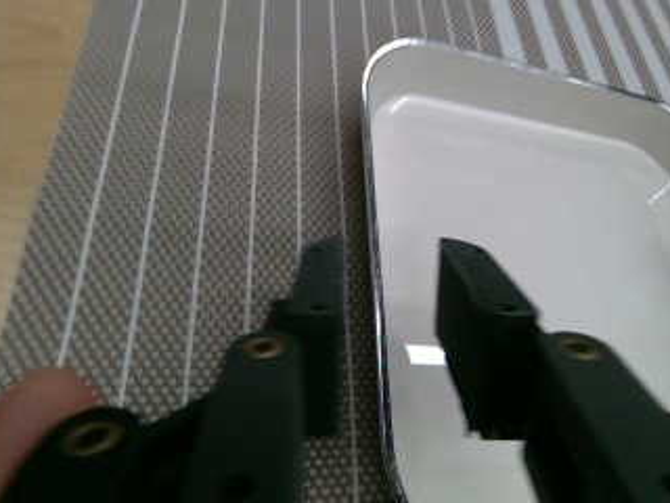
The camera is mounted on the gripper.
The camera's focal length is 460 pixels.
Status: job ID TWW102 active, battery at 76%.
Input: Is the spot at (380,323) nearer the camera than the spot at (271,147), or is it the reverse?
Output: spot at (380,323)
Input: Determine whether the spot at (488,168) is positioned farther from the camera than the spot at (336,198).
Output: Yes
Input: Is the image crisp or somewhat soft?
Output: Somewhat soft and grainy
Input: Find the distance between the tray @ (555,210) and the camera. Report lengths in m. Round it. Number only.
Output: 0.16
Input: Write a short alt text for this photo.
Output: A dark gripper reaches over the edge of a white tray on a grey striped mat.
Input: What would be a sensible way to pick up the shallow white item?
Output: Grip it by its rim
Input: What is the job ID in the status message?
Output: TWW102
